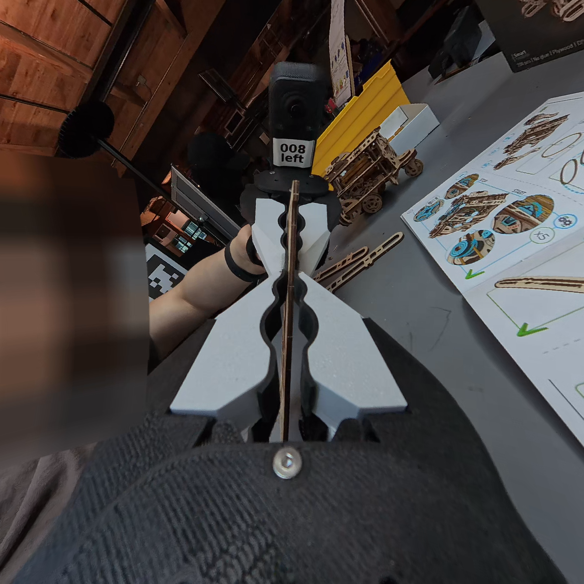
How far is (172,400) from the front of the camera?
6.6cm

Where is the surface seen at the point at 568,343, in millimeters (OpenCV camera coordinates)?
(112, 21, 100)

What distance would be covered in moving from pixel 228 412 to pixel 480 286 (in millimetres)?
163

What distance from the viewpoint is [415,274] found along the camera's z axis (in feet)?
0.679

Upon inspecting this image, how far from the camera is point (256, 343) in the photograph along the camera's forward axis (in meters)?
0.084

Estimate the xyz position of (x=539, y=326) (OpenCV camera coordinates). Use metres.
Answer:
(0.111, 0.016, 0.110)

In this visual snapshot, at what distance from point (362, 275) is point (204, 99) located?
566.3cm

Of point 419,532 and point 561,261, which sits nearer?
point 419,532

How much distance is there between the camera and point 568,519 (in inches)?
3.13

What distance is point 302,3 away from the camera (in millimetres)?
4774

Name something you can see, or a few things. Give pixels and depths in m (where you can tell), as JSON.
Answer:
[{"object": "strip", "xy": [286, 347], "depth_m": 0.135}, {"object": "assembled wooden cart", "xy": [366, 177], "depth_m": 0.328}, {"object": "white box", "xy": [407, 120]}]

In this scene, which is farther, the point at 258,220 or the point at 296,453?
the point at 258,220

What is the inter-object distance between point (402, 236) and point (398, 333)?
119mm

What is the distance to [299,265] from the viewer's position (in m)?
0.164

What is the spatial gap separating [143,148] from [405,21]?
4.744m

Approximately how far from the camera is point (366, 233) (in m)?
0.326

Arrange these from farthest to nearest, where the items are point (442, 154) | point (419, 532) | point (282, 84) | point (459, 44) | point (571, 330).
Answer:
point (459, 44) → point (442, 154) → point (282, 84) → point (571, 330) → point (419, 532)

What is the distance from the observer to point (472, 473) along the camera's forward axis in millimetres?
52
